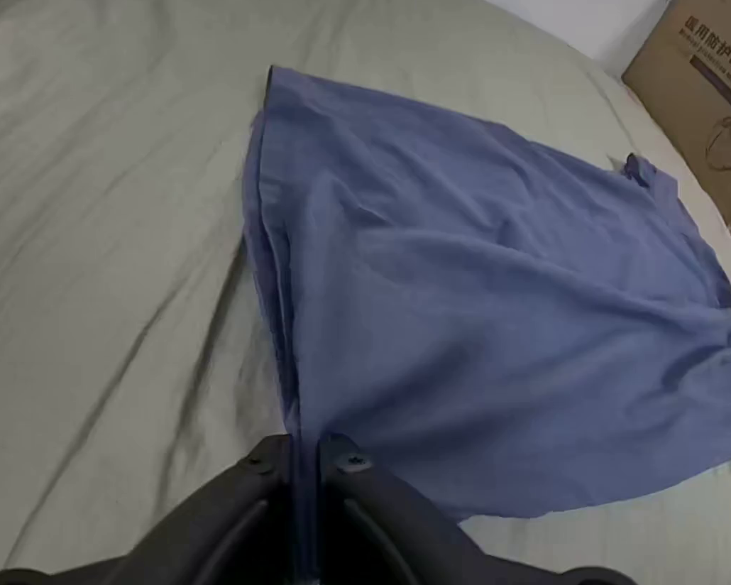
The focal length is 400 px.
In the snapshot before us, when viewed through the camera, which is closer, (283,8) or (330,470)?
(330,470)

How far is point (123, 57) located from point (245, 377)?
27.7cm

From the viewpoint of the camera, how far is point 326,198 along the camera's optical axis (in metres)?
0.221

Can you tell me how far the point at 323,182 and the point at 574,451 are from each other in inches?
8.23

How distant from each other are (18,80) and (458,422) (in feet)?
1.226

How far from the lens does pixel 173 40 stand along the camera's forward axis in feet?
0.911

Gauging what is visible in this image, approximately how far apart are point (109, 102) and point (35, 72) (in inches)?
3.53

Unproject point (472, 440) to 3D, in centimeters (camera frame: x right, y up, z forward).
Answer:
(5.1, -6.8, 17.8)

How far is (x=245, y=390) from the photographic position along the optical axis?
16.2 cm

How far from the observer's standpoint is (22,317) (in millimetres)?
135

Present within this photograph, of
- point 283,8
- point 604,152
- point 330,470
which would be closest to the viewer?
point 330,470

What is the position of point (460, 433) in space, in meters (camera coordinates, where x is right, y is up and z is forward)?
(0.044, -0.064, 0.176)

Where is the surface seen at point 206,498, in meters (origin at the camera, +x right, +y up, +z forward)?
(-0.032, -0.044, 0.074)

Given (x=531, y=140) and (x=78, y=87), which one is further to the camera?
(x=531, y=140)

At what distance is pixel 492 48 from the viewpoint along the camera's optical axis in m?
0.540

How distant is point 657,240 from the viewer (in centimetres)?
35.5

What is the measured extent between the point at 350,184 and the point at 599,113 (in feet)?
1.908

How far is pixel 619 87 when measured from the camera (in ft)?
2.757

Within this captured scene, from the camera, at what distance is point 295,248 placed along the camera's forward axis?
0.633 feet

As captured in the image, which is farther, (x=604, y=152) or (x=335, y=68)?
(x=604, y=152)

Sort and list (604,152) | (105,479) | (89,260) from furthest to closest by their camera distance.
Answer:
(604,152), (89,260), (105,479)

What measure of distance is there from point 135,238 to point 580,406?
0.850ft

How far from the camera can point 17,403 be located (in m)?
0.118
